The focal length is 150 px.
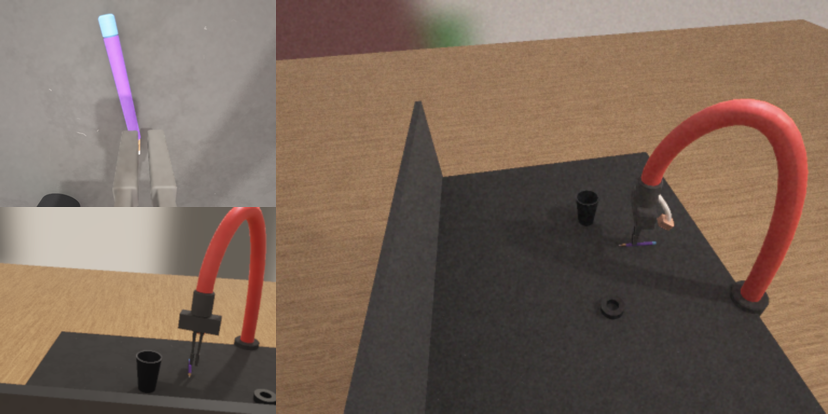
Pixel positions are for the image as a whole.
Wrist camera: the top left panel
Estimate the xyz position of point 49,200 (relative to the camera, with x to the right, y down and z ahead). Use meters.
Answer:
(-0.104, 0.115, 0.173)

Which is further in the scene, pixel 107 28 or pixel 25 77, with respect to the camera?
pixel 25 77

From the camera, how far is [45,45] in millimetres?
96

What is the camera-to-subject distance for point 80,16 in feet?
0.29

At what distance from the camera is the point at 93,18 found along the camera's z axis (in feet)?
0.29

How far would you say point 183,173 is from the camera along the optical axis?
0.16 metres

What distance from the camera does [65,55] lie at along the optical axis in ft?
0.32

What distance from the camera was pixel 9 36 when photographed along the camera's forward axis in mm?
94

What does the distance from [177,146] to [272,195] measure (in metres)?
0.14

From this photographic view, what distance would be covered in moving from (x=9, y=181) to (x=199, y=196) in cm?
22.6

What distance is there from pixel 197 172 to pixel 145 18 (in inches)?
6.05

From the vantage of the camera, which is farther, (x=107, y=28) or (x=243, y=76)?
(x=243, y=76)

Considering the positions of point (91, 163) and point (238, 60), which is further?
point (91, 163)

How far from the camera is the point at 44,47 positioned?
97 millimetres

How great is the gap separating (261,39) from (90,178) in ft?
0.64

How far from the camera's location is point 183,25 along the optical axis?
0.09m

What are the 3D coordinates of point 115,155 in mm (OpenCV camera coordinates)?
(-22, 52, 146)

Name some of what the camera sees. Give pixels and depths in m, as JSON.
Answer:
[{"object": "pen", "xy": [119, 70], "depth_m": 0.094}]
